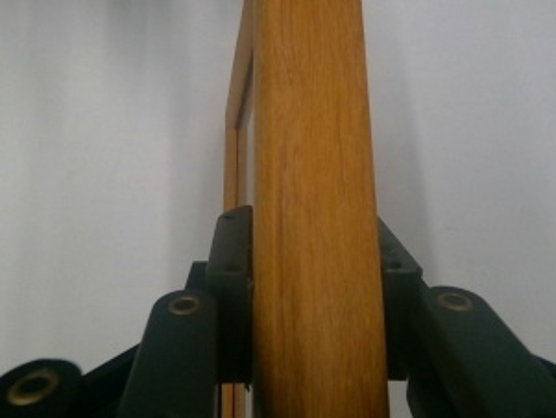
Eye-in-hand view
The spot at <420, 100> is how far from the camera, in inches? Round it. 8in
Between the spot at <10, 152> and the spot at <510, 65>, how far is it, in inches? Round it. 10in
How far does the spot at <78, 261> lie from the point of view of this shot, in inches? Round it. 8in
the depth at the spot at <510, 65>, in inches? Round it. 8in
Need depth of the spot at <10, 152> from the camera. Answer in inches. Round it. 8in
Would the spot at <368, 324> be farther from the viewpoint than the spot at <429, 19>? no
